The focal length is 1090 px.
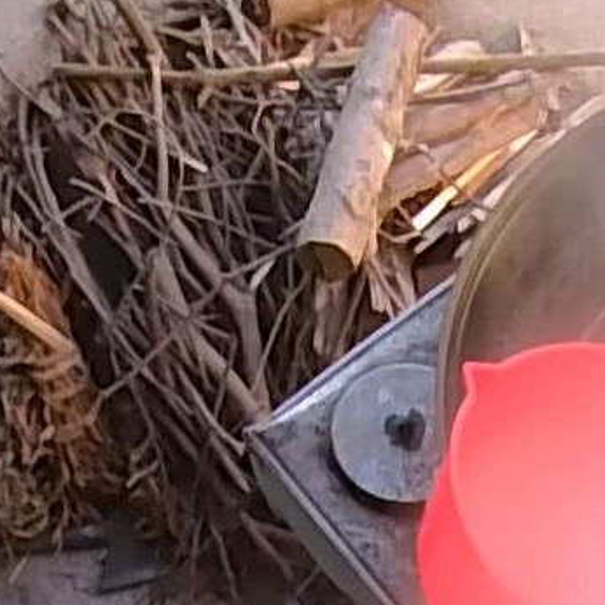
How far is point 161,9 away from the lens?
1958 mm

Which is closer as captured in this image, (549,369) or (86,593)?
(549,369)

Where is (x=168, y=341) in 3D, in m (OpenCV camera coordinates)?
(-0.160, 0.048, 1.327)

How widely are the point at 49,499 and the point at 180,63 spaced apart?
0.581m

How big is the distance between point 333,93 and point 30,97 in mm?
377

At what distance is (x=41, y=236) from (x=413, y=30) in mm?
531

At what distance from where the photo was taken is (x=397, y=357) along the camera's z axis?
0.795m

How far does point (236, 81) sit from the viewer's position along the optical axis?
1.455 meters

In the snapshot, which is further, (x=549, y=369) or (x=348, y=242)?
(x=348, y=242)

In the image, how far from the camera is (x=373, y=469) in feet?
2.442

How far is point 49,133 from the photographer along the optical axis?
1406mm

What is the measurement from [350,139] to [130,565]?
2.008 feet

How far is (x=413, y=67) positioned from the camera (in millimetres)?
1338

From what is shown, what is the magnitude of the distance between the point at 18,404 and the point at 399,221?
1.756ft

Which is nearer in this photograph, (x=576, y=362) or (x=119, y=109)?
(x=576, y=362)

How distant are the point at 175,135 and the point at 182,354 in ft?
0.940

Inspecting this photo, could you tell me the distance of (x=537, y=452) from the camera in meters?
0.520

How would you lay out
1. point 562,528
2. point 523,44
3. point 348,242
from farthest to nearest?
point 523,44, point 348,242, point 562,528

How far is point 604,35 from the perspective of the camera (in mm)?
1920

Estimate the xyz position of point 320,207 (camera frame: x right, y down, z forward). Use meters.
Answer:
(0.021, -0.104, 1.214)

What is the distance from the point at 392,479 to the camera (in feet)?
2.433

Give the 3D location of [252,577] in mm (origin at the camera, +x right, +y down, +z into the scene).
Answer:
(-62, 342, 1343)

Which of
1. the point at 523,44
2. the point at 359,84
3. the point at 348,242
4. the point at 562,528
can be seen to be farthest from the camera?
the point at 523,44
